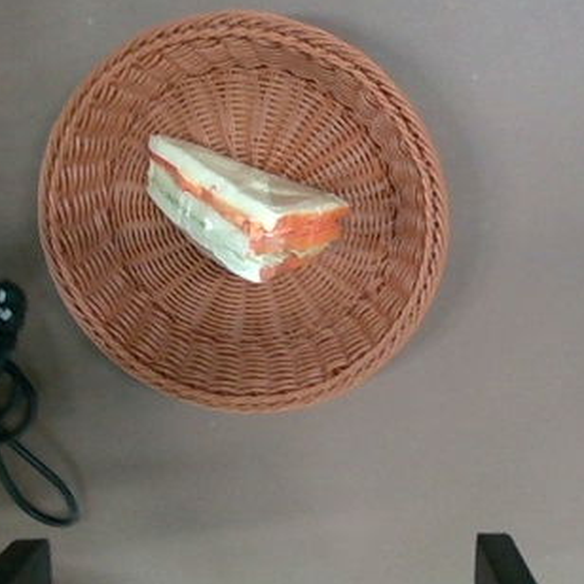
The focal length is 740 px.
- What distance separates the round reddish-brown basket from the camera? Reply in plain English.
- Its depth is about 55.6 cm.
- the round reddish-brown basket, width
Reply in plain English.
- I'd say 28.8 cm.
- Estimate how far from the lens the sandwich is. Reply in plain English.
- Looks like 49.9 cm.
